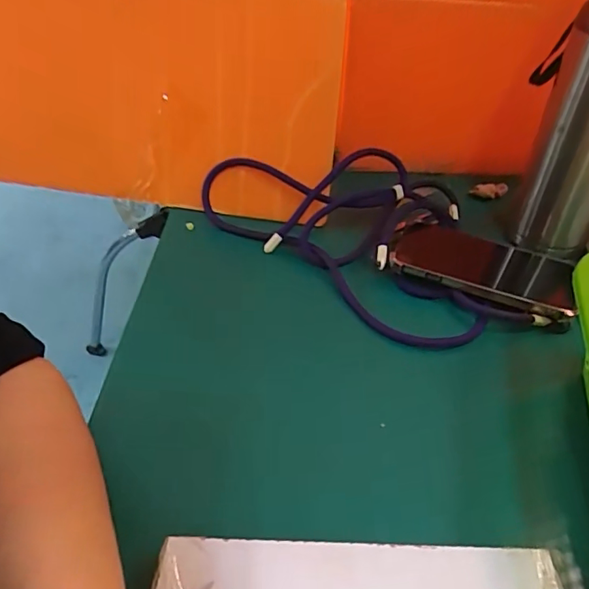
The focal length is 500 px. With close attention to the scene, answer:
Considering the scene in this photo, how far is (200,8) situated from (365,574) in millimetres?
430

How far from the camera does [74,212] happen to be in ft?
5.710

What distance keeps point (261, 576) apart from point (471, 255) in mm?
388

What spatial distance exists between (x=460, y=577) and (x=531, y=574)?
3.8 cm

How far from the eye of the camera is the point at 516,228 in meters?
0.497

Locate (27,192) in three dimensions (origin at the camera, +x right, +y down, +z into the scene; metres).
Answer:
(-0.896, -0.333, 1.859)

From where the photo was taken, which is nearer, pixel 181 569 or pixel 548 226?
pixel 181 569

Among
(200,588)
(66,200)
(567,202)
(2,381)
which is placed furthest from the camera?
(66,200)

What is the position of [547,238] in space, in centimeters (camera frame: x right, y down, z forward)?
(24.6, -5.4, 47.5)

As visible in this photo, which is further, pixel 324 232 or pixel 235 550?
pixel 324 232

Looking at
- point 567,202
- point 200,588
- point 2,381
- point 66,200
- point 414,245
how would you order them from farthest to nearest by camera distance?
point 66,200 > point 414,245 > point 567,202 > point 2,381 > point 200,588

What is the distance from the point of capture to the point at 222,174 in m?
0.500

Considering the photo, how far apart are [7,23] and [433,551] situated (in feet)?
1.882

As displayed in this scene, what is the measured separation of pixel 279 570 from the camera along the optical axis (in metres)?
0.247

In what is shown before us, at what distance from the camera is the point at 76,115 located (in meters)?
0.567

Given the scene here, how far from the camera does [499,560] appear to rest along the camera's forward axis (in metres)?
0.247

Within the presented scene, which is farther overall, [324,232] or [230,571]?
[324,232]

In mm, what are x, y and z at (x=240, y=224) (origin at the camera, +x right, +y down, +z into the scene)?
(-51, -66, 513)

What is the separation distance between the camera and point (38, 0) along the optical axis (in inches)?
18.73

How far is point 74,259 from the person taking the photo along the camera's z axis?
6.104 feet

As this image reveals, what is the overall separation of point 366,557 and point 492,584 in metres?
0.067

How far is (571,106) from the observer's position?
1.348 feet

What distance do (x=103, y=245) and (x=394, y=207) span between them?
1480 mm
